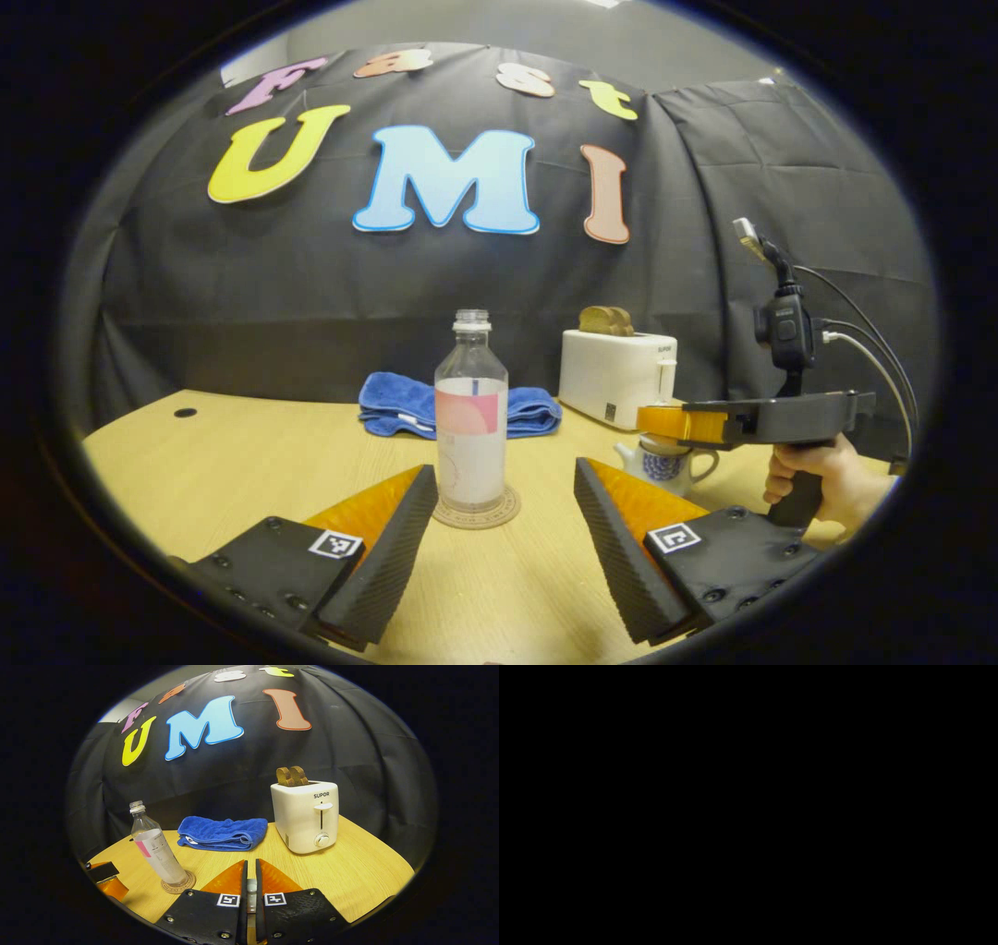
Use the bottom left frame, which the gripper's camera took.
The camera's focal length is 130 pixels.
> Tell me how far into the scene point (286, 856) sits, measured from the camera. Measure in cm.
Around 26.0 cm.
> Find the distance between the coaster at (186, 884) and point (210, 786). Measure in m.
The distance is about 0.383 m.
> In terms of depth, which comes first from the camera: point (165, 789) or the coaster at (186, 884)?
The coaster at (186, 884) is the nearer one.
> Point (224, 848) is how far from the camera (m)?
0.334 m or so.
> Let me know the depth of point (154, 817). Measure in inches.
The camera is 20.2 in from point (154, 817).
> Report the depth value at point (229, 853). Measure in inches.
I'd say 12.4 in.
